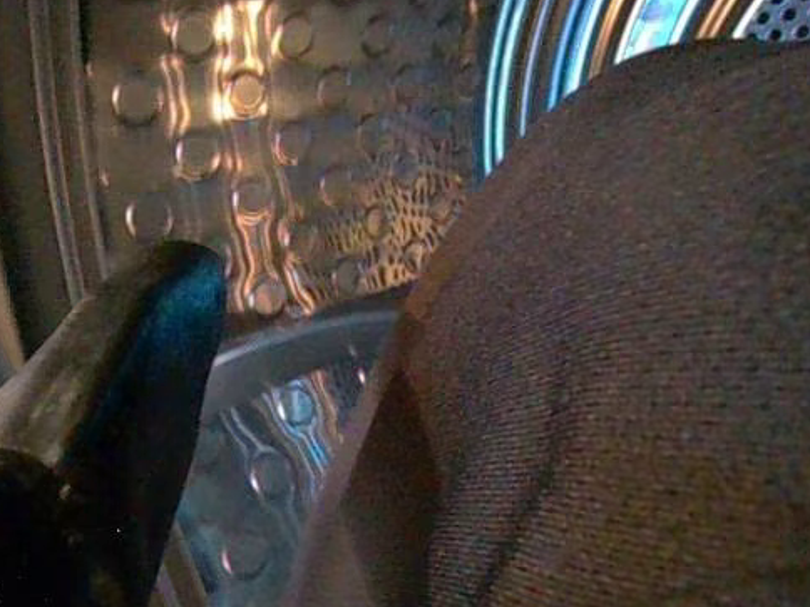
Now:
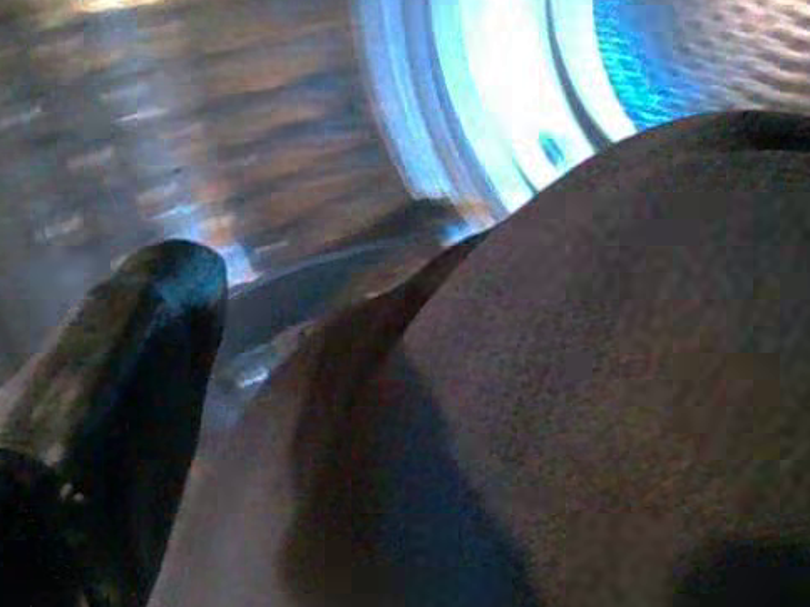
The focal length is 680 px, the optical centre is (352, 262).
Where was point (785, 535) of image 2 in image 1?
on the gripper
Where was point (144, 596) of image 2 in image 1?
on the gripper
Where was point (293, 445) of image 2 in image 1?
on the gripper
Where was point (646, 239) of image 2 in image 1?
on the gripper
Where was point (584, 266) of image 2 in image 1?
on the gripper
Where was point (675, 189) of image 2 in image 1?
on the gripper
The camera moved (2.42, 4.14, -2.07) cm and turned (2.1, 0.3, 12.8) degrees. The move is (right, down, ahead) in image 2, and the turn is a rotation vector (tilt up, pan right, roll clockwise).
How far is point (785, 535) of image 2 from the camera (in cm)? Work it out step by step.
Same point in image 1: it moves with the camera, so can't triangulate
Depth by eye ≈ 6.2 cm
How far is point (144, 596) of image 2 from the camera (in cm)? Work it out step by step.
Same point in image 1: it moves with the camera, so can't triangulate
Depth by eye ≈ 7.1 cm
